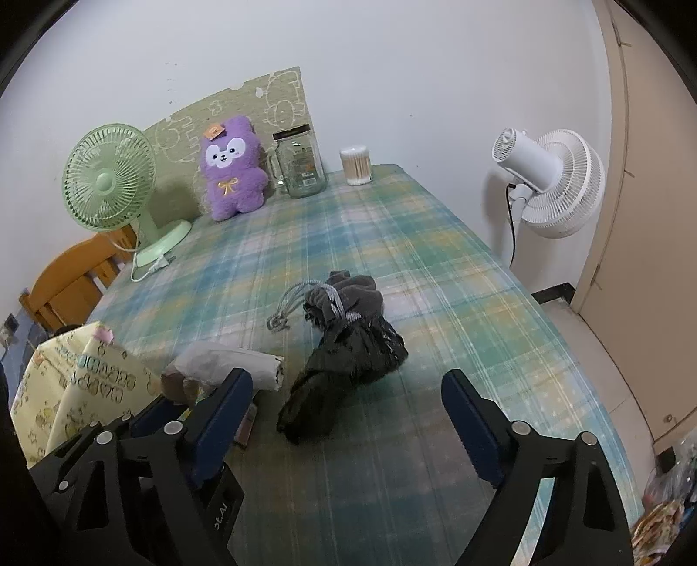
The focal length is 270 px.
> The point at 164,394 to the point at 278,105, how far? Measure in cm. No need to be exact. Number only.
59
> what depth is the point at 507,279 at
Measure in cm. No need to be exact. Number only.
23
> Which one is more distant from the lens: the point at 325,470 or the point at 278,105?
point at 278,105
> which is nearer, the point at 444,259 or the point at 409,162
point at 444,259
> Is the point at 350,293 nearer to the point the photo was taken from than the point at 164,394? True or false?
false
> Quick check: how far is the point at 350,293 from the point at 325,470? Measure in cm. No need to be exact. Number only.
13
